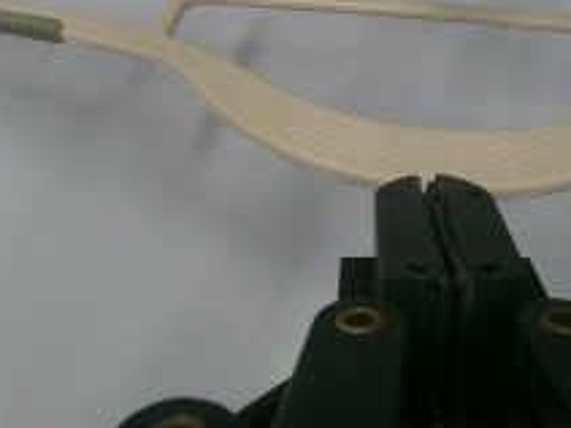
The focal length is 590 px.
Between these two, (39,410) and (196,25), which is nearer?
(39,410)

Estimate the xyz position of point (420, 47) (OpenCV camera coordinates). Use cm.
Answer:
(4.5, -5.5, 18.9)

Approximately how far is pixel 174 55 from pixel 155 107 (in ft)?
0.185

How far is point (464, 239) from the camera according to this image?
0.079 meters

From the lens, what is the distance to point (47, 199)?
0.201m

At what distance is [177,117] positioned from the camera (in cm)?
19.9

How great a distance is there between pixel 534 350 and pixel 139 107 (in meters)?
0.169

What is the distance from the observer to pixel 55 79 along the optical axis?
21.3 cm

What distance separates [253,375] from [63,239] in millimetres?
75

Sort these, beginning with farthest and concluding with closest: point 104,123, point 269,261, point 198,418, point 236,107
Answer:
point 104,123, point 269,261, point 236,107, point 198,418

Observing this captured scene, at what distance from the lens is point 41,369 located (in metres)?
0.185

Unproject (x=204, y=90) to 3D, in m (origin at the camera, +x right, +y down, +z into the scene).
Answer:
(-0.018, -0.028, 0.136)

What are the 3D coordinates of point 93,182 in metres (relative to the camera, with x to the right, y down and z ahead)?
(-0.061, -0.010, 0.199)

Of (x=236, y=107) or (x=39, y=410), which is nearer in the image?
(x=236, y=107)

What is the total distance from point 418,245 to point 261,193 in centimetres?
10.9

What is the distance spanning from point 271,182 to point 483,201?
10.4 cm

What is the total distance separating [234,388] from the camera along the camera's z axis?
0.565 ft

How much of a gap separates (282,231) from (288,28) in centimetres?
7.1

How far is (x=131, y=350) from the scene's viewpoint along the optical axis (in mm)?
181

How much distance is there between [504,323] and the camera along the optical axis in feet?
0.235

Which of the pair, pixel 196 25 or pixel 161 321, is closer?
pixel 161 321

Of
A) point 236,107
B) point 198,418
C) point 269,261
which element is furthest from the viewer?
point 269,261

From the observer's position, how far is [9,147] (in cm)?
20.9
